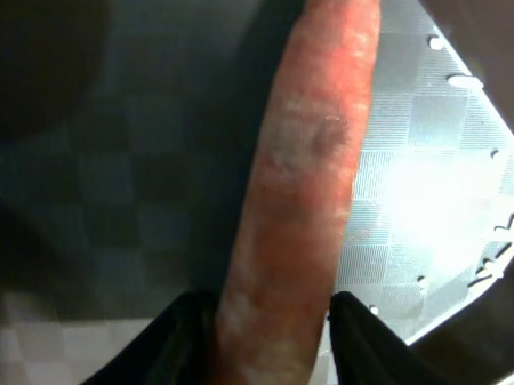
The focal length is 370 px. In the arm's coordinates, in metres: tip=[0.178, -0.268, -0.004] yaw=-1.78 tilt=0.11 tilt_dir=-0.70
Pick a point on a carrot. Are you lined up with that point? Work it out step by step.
Carrot: at (278, 288)
Where the gripper would land: (258, 311)
Gap right in the picture ≈ 0.003 m
Gap up in the picture ≈ 0.019 m
Picture right, in the arm's axes = (cos(yaw), sin(yaw)) = (cos(-1.78), sin(-1.78)) = (-0.208, -0.978)
Picture up, in the arm's axes = (-sin(yaw), cos(yaw)) = (0.978, -0.208)
Move = gap right × picture right + gap up × picture up = 0.003 × (-0.208, -0.978) + 0.019 × (0.978, -0.208) = (0.018, -0.007) m
New position = tip + move = (0.178, -0.268) + (0.018, -0.007) = (0.196, -0.275) m
Distance to move = √(0.018² + (-0.007)²) = 0.019 m
Lined up (within 0.02 m)? 0.019 < 0.02, so yes
